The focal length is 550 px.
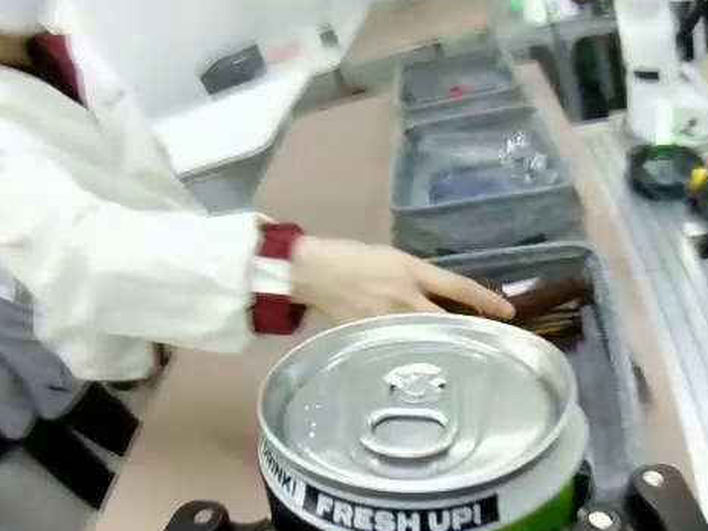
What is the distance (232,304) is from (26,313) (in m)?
0.974

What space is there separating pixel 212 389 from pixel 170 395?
0.211ft

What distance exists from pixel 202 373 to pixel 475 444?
624 millimetres

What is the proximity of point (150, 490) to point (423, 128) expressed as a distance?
0.645 metres

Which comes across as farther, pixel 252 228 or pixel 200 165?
pixel 200 165

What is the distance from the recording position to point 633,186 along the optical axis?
92.3cm

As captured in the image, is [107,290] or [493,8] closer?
[107,290]

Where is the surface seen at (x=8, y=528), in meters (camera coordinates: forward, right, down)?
(1.671, -1.333, 1.001)

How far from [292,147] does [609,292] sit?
0.842 m

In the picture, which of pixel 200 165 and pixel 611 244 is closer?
pixel 611 244

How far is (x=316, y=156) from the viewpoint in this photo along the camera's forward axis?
109.1 cm

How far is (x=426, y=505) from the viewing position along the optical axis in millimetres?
82

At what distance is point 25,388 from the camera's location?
1190mm

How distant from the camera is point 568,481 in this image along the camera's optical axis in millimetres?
90

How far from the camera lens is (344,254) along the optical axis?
1.461ft

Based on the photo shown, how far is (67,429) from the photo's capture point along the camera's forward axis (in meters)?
1.351

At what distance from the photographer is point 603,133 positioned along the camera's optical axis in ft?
3.628

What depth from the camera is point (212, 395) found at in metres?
0.628

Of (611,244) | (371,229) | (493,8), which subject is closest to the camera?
(611,244)

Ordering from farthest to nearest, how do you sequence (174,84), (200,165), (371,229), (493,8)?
(174,84) → (493,8) → (200,165) → (371,229)

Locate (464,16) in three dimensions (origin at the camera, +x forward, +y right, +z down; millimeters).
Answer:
(2114, 466, -1036)

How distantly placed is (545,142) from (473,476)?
71.3cm

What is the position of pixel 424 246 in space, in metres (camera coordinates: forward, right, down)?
(0.652, 0.084, -0.023)
